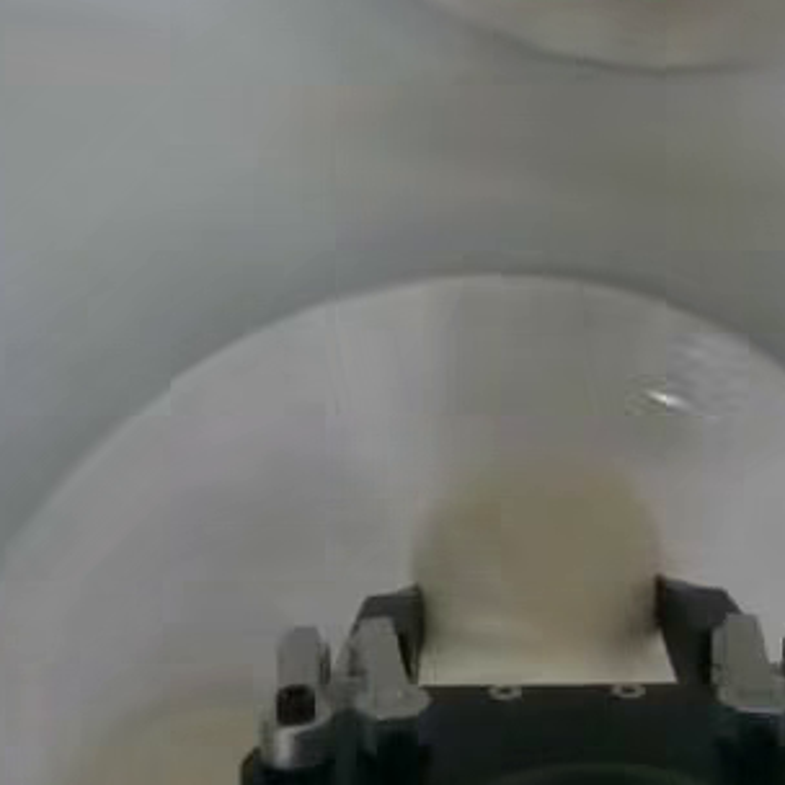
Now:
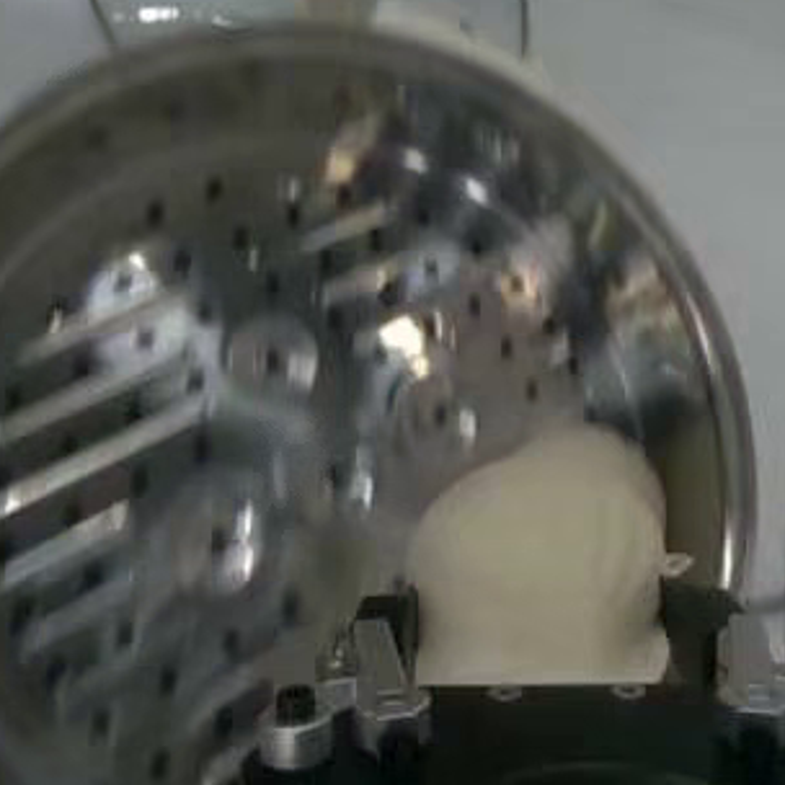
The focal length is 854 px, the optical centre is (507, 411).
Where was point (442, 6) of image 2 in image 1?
out of view
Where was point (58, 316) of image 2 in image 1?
out of view
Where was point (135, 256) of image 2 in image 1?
out of view
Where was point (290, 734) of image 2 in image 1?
on the gripper
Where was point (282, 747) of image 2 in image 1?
on the gripper
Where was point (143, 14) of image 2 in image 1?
out of view
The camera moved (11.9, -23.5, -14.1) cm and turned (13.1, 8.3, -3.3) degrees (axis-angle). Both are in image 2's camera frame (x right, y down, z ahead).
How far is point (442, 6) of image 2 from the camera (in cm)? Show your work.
Same point in image 1: out of view, so can't triangulate
Estimated depth ≈ 58.3 cm
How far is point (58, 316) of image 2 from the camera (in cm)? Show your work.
Same point in image 1: out of view, so can't triangulate
Estimated depth ≈ 31.3 cm
